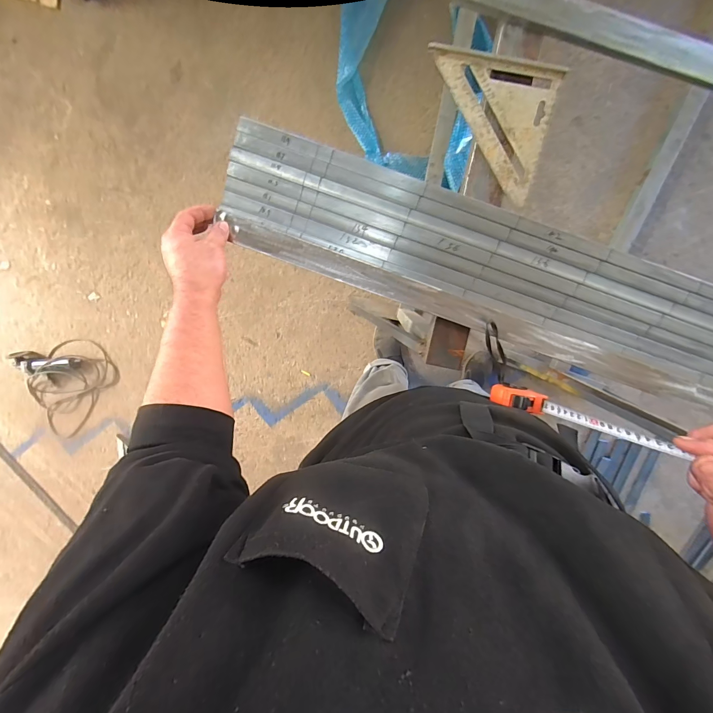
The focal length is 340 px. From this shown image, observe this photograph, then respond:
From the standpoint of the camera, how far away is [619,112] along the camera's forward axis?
113.6cm

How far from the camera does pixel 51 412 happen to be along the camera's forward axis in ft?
4.846

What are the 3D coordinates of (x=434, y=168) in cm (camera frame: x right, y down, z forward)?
(27.2, -65.3, 118.0)

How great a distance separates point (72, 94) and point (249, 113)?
0.648 metres

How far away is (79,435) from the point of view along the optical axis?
4.956 feet

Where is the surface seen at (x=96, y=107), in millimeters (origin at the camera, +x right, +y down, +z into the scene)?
(-943, -906, 1233)

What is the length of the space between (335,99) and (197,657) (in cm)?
147.3

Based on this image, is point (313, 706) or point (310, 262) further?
point (310, 262)

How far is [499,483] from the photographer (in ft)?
0.923

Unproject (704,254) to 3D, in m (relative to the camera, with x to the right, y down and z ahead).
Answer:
(1.238, -0.362, 1.208)

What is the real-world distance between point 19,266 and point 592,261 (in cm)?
193.7

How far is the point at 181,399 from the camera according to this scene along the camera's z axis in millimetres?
388

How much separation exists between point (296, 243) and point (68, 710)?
0.474 m

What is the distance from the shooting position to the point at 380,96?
1184 millimetres

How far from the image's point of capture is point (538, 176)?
1344mm

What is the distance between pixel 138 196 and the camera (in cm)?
128.8

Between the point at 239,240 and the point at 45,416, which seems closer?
the point at 239,240

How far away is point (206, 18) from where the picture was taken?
3.887 ft

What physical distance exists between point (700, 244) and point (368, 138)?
4.004 ft

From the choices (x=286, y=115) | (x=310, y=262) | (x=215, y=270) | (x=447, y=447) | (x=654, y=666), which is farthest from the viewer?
(x=286, y=115)

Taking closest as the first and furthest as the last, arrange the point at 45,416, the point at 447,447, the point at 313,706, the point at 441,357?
the point at 313,706, the point at 447,447, the point at 441,357, the point at 45,416

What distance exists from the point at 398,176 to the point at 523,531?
45.6 centimetres

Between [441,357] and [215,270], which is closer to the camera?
[215,270]
